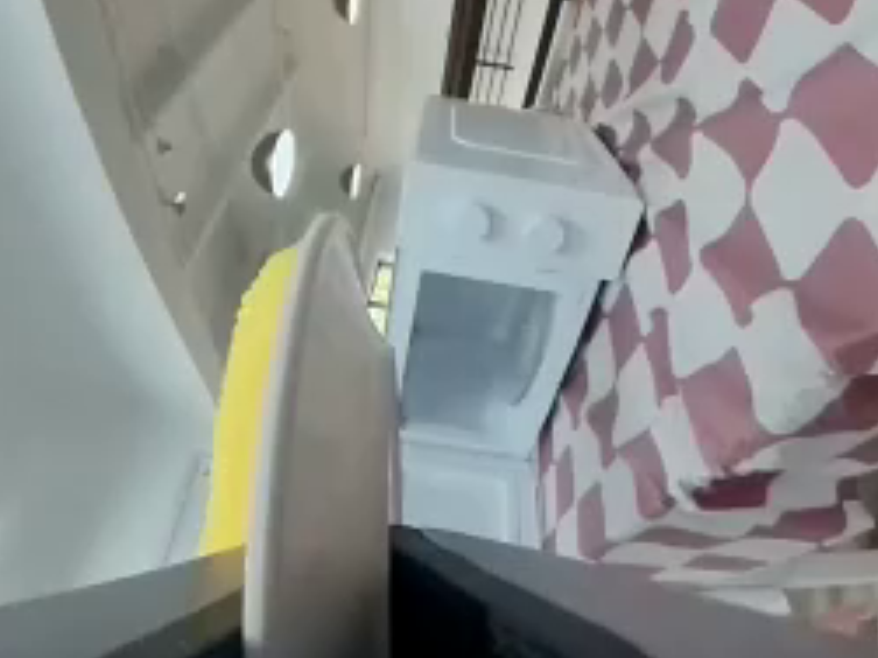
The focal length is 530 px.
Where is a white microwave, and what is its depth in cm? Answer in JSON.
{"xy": [515, 215], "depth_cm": 52.3}
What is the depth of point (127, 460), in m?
3.205
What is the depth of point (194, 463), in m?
3.294
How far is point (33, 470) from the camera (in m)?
2.844
